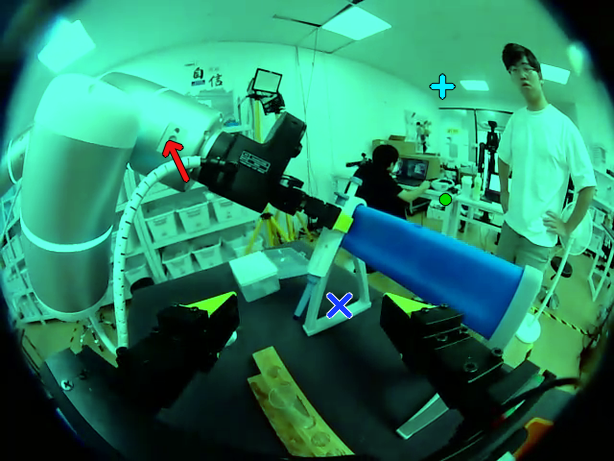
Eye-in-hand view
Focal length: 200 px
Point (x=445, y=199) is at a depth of 137.0 cm.
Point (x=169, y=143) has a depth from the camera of 13.7 cm.
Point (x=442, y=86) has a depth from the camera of 307.1 cm.
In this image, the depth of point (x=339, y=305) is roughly 45.1 cm.
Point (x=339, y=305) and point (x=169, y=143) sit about 45.4 cm from each other.
